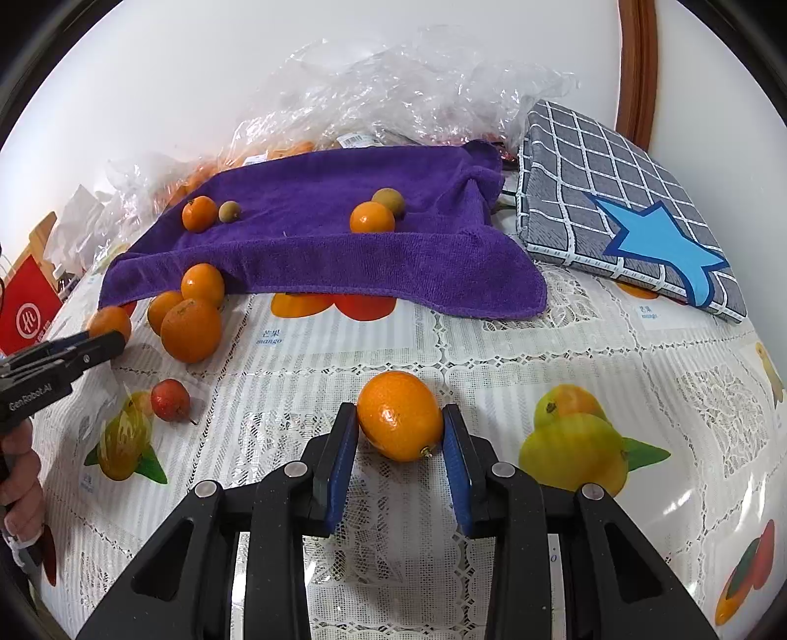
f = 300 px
[request] In a horizontally flipped copy of this photo, is the blue star to the right or left of the orange at (400, 416)?
[reply] Left
[request] Would the blue star mostly fit inside a crop of the image's left half?
[reply] No
[request] Is the small yellow fruit at (580, 450)'s pixel column index in the image higher than the orange at (400, 416)'s?
[reply] Yes
[request] In a coordinate system for this image where y increases upward, would the orange at (400, 416) get a lower y value than the blue star?
[reply] Yes
